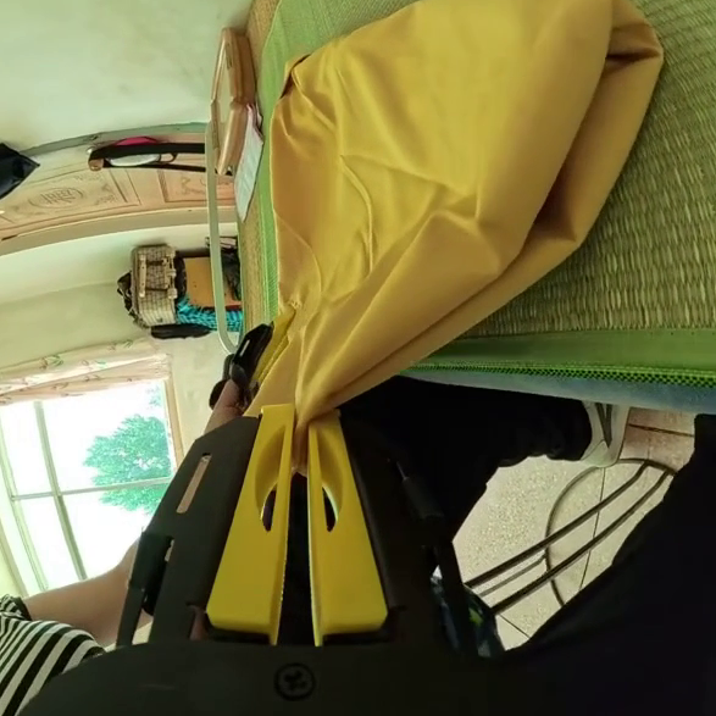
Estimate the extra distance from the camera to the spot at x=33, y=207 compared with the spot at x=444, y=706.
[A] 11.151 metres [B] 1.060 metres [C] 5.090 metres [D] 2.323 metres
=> B
